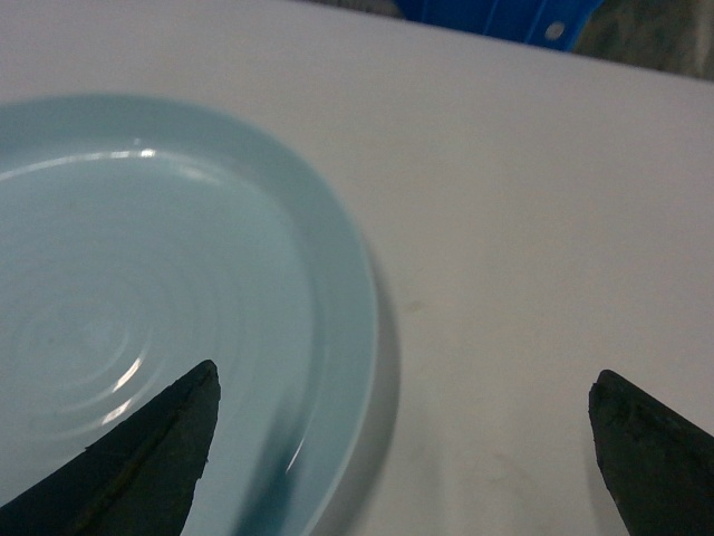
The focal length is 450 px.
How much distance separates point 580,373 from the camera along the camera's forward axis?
0.15 meters

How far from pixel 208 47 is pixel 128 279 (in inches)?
5.67

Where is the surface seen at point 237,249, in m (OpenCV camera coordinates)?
(-0.045, -0.011, 0.161)

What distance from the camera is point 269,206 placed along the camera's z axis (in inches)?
6.80

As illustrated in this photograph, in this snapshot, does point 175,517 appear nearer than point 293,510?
Yes

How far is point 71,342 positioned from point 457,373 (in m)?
0.12

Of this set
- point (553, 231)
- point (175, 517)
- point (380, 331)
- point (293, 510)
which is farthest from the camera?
point (553, 231)

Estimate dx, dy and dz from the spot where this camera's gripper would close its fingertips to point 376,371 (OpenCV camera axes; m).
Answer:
(-0.005, 0.006, 0.041)

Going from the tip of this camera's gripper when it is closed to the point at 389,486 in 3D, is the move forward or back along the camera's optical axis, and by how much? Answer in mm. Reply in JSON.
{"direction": "forward", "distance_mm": 25}

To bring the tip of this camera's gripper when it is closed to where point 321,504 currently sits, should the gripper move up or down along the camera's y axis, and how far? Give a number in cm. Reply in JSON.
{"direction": "down", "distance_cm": 3.6}

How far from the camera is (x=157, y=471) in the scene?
0.07m

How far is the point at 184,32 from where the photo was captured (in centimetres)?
23.6

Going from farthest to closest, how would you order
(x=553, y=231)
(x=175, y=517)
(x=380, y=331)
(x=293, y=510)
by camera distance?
(x=553, y=231)
(x=380, y=331)
(x=293, y=510)
(x=175, y=517)

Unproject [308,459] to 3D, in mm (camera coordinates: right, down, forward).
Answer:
(-15, 51, 126)

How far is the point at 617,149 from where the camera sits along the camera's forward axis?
0.22 m

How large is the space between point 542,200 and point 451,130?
5.6 cm

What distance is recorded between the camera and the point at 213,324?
145 mm

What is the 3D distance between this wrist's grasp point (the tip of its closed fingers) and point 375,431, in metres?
0.04

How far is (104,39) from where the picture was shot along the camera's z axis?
22.5 cm

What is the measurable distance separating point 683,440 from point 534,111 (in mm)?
197

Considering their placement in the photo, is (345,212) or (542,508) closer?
(542,508)

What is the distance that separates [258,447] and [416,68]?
20.7 centimetres

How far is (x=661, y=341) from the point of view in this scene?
0.540 feet

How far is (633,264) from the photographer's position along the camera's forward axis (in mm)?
183

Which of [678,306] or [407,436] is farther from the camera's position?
[678,306]

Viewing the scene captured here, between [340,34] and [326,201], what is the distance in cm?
13.6

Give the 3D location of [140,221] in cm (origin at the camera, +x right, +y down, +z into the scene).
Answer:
(-8.2, -2.1, 16.4)
